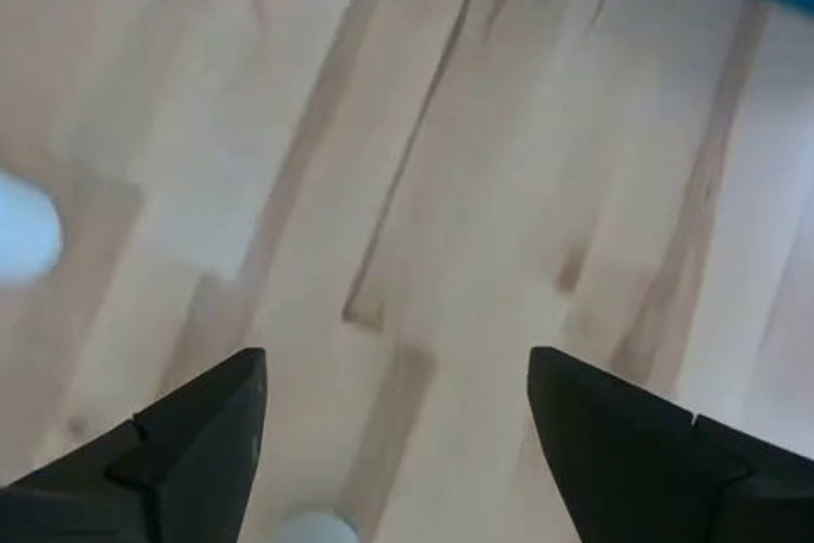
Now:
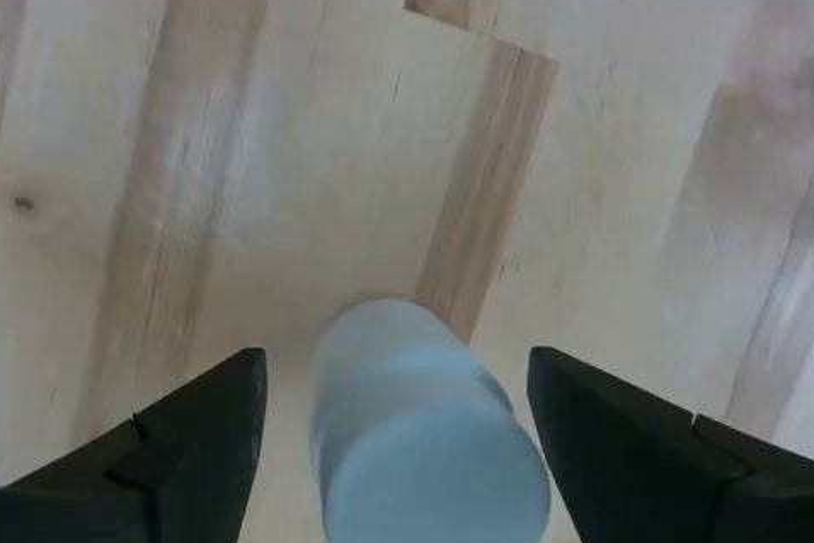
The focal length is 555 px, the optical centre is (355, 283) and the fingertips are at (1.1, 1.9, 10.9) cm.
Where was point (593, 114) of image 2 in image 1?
[462, 387]
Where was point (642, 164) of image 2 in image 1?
[495, 423]
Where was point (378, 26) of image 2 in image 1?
[324, 330]
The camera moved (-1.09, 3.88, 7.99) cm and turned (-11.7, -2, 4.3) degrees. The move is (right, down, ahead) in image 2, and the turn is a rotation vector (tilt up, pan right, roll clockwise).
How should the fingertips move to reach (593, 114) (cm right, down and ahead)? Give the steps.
Match in image 1: (462, 387)
Lens distortion: small
Without the rotation = (462, 387) rotated by (11.7, 2, -4.3) degrees = (484, 264)
Shift in y = 264 - 114 = 150 px
Pixels from centre = 264 - 283 = -19 px
Depth = (focal length * move down - pixels from centre * move ahead) / shift = (555 * 3.88 - (-19) * 7.99) / 150 = (2153.4 - (-151.81)) / 150 = 2305.21 / 150 = 15.4 cm
Right of the camera = (x - centre x) * depth / focal length = (593 - 355) * 15.4 / 555 = 6.6 cm
Down from the camera = (y - centre y) * depth / focal length = (114 - 283) * 15.4 / 555 = -4.7 cm
Offset = (right, down, depth) - fingertips = (6.6, -4.7, 15.4) - (1.1, 1.9, 10.9) = (5.5, -6.6, 4.5) cm
Between the fingers? no
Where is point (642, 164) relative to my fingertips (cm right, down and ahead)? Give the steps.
Match in image 1: (495, 423)
Lens distortion: small
Without the rotation = (495, 423) rotated by (11.7, 2, -4.3) degrees = (517, 296)
Shift in y = 296 - 164 = 132 px
Pixels from centre = 296 - 283 = 13 px
Depth = (focal length * move down - pixels from centre * move ahead) / shift = (555 * 3.88 - 13 * 7.99) / 132 = (2153.4 - 103.87) / 132 = 2049.53 / 132 = 15.5 cm
Right of the camera = (x - centre x) * depth / focal length = (642 - 355) * 15.5 / 555 = 8.0 cm
Down from the camera = (y - centre y) * depth / focal length = (164 - 283) * 15.5 / 555 = -3.3 cm
Offset = (right, down, depth) - fingertips = (8.0, -3.3, 15.5) - (1.1, 1.9, 10.9) = (6.9, -5.2, 4.6) cm
Between the fingers? no
